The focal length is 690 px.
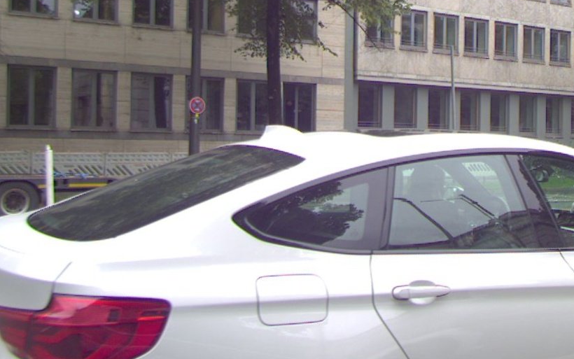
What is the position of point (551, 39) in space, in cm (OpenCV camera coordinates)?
(1365, -690, 3385)

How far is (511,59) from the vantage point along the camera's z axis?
106ft

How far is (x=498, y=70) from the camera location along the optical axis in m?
32.1

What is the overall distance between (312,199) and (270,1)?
18169 millimetres

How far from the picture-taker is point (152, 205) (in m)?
2.24

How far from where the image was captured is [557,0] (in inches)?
1313

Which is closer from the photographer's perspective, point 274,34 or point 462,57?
point 274,34

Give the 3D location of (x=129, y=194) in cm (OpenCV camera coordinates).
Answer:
(-47, 4, 220)

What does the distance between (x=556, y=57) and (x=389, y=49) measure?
34.2ft

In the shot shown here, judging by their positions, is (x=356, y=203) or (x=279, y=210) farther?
(x=279, y=210)

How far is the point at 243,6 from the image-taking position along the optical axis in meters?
21.4

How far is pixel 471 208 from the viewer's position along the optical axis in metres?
3.52

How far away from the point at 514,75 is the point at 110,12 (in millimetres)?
18929

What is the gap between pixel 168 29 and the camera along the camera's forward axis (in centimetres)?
2561

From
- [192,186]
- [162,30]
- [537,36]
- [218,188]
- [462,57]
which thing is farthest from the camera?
[537,36]

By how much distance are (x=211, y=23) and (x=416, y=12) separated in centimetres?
924

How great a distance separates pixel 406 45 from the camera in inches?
1174

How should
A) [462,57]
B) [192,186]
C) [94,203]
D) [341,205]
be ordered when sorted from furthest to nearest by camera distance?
[462,57] > [192,186] > [341,205] > [94,203]

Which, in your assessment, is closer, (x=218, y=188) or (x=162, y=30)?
(x=218, y=188)

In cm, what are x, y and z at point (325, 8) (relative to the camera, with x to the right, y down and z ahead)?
(161, -675, 2814)

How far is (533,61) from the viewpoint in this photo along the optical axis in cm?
3302

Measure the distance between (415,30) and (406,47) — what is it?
133cm

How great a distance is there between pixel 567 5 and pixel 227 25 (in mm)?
18505
